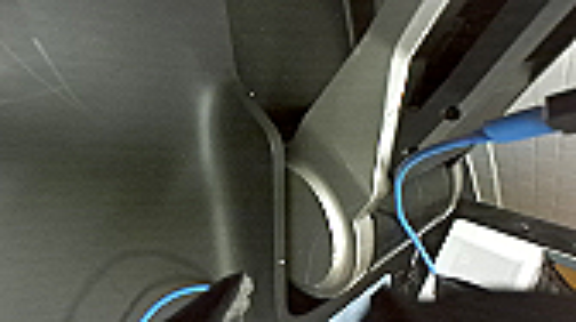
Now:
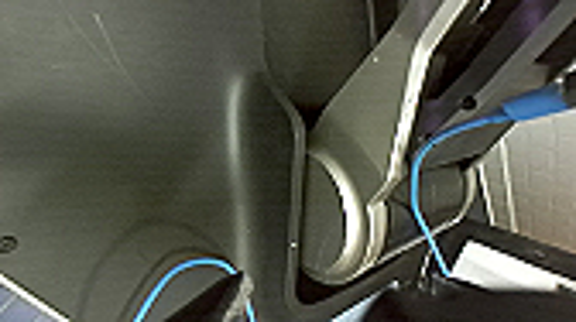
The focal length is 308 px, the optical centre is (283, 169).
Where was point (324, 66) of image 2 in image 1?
[300, 65]
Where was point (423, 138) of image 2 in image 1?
[406, 152]
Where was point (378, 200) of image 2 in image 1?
[364, 215]
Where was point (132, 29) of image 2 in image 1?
[79, 50]
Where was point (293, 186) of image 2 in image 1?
[274, 203]
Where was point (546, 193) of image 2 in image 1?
[529, 164]
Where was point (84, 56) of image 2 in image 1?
[26, 88]
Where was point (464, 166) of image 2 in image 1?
[450, 163]
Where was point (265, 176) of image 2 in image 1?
[245, 193]
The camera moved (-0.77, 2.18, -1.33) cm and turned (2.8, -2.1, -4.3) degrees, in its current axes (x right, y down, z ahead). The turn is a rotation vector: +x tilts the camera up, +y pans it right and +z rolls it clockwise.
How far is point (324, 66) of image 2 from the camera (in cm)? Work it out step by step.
In image 1: (300, 65)
Lens distortion: small
Corrected for the turn = (300, 65) rotated by (-2.8, 2.1, 4.3) degrees = (318, 83)
Disparity in y = 83 - 66 = 17 px
Pixels from centre = 83 - 169 = -86 px
Depth = (focal length · move down - pixels from centre · move ahead) / disparity = (308 · 2.18 - (-86) · (-1.33)) / 17 = (671.44 - 114.38) / 17 = 557.06 / 17 = 32.8 cm
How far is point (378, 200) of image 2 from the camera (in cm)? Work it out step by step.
In image 1: (364, 215)
Lens distortion: small
Corrected for the turn = (364, 215) rotated by (-2.8, 2.1, 4.3) degrees = (373, 238)
Disparity in y = 238 - 200 = 38 px
Pixels from centre = 238 - 169 = 69 px
Depth = (focal length · move down - pixels from centre · move ahead) / disparity = (308 · 2.18 - 69 · (-1.33)) / 38 = (671.44 - (-91.77)) / 38 = 763.21 / 38 = 20.1 cm
